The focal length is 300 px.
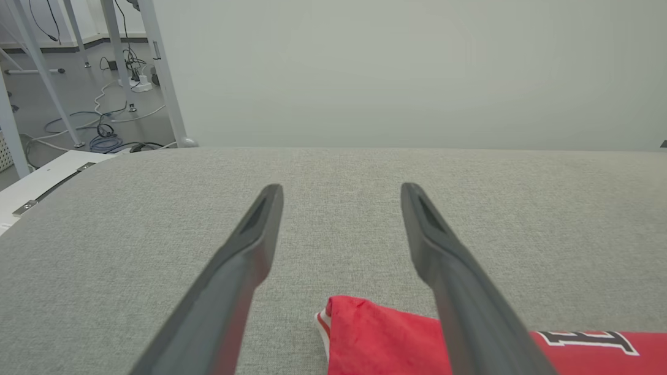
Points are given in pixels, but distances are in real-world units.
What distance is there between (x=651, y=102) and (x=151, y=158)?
0.998 m

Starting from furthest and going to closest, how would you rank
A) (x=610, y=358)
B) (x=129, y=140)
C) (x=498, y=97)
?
(x=129, y=140), (x=498, y=97), (x=610, y=358)

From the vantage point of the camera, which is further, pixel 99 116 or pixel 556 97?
pixel 99 116

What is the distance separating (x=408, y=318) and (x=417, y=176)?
0.681 ft

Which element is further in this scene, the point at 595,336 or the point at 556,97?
the point at 556,97

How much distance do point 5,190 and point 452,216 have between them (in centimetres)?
92.6

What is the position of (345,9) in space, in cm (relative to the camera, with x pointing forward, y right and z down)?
(52.5, 2.2, -32.4)

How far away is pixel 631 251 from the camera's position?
0.917 ft

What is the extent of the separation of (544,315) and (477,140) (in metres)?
0.533

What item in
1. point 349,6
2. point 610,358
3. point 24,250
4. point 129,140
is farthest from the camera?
point 129,140

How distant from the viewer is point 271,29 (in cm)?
54.6

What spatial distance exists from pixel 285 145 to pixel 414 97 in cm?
30.8

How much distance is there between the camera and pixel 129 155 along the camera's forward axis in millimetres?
443

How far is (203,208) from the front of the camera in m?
0.316

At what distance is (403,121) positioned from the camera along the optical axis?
661mm

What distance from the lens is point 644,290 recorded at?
0.246 m

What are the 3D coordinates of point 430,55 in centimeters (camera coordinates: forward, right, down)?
(57.3, 18.9, -25.9)

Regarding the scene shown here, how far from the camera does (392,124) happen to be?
66.5 centimetres

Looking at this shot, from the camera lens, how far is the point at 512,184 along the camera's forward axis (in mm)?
363

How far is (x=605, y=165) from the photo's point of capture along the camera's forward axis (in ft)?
1.410

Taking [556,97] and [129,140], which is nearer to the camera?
[556,97]

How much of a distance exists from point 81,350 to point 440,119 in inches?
26.29

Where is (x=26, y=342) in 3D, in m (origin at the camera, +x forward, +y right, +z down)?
(0.201, -0.218, 0.111)
